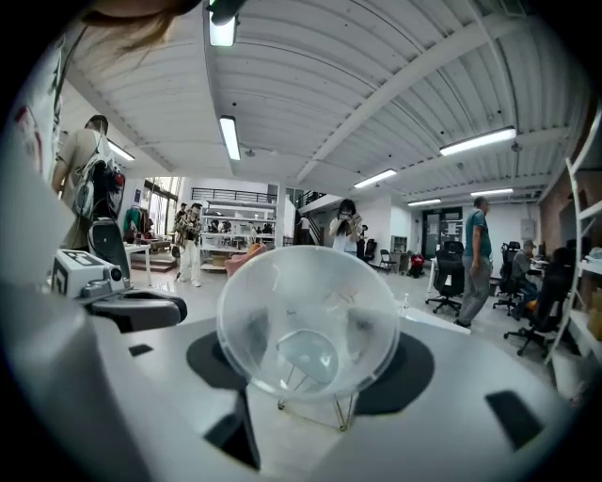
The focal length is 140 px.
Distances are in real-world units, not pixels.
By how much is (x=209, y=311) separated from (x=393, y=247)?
578.3 centimetres

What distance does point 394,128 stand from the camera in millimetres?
1805

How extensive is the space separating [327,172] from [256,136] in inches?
89.54

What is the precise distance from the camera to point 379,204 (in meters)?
5.26

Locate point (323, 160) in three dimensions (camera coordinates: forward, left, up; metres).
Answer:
(3.162, -0.428, 1.943)

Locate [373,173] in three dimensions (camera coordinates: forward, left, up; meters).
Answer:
(3.587, -1.942, 1.901)

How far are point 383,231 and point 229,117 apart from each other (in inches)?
221.97

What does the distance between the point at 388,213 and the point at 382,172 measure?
265.9cm

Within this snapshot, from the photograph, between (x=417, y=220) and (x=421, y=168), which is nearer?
(x=421, y=168)

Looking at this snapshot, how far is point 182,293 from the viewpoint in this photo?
2.08 meters

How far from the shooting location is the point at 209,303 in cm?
197.8

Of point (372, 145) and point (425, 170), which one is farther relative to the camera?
point (425, 170)

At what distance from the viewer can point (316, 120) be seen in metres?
1.95

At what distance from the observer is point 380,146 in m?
2.38

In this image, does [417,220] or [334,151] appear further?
[417,220]

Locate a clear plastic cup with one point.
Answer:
(308, 321)

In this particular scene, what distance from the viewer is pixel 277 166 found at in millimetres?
3699

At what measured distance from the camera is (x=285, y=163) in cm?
353.4
